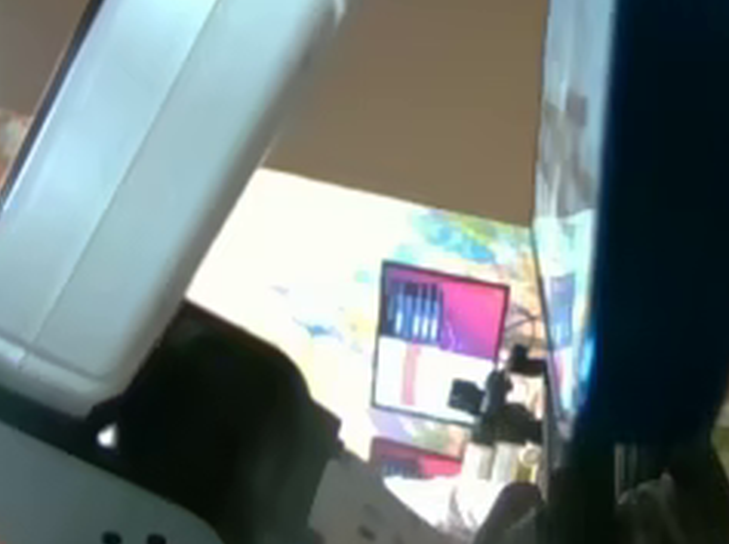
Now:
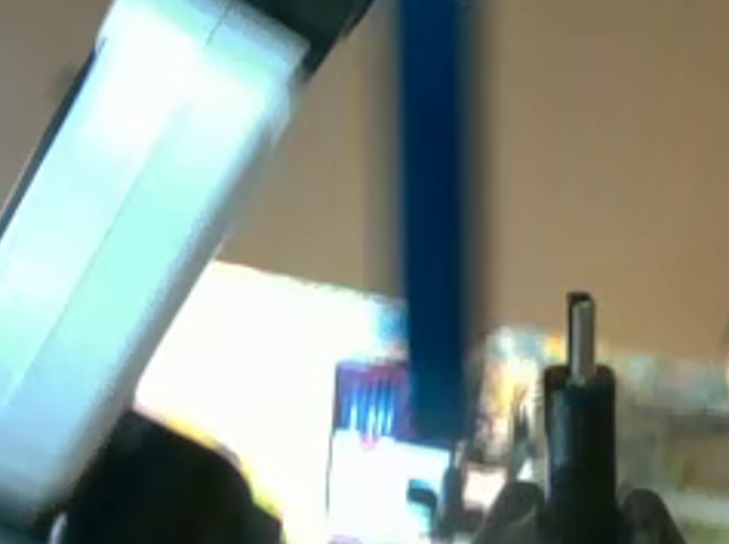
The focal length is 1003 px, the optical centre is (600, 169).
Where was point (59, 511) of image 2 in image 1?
[114, 409]
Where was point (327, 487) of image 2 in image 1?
[373, 383]
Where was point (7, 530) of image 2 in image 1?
[57, 432]
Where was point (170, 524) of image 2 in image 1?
[231, 429]
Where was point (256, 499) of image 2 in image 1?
[313, 400]
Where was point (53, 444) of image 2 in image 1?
[111, 346]
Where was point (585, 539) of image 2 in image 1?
on the gripper
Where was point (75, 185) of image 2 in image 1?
[127, 74]
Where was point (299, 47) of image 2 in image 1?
out of view
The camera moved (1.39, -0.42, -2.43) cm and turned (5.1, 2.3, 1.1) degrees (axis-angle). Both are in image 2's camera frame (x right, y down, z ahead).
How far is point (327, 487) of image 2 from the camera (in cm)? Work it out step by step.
Match in image 1: (373, 383)
Lens distortion: small
Without the rotation = (373, 383) rotated by (-5.1, -2.3, -1.1) degrees = (329, 486)
Disparity in x = 329 - 327 = 2 px, too small to triangulate
Depth by eye ~ 263.4 cm
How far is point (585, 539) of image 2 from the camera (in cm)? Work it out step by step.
Match in image 1: it moves with the camera, so can't triangulate
Depth by eye ~ 8.2 cm
